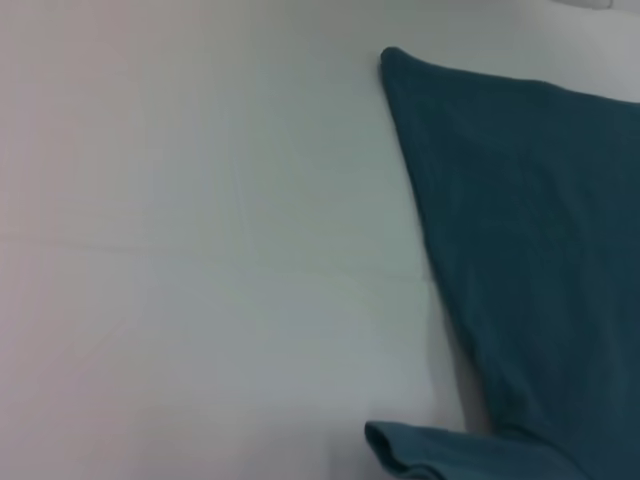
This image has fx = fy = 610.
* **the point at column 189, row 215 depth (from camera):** 38 centimetres
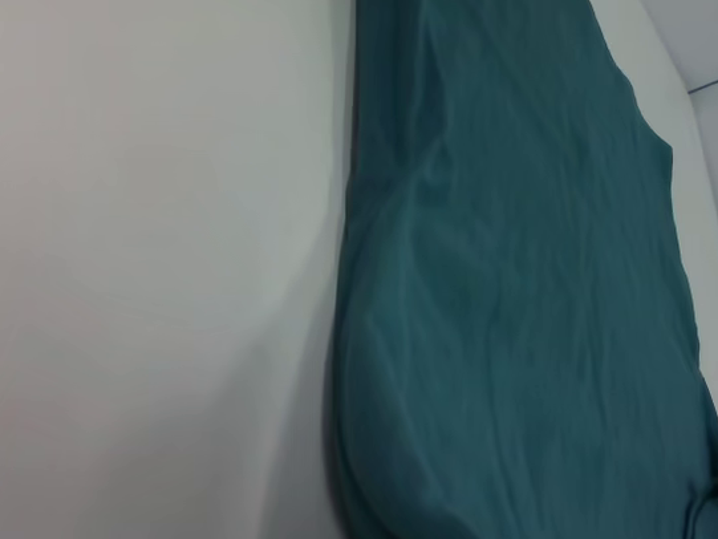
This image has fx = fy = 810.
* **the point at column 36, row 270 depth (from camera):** 17 centimetres
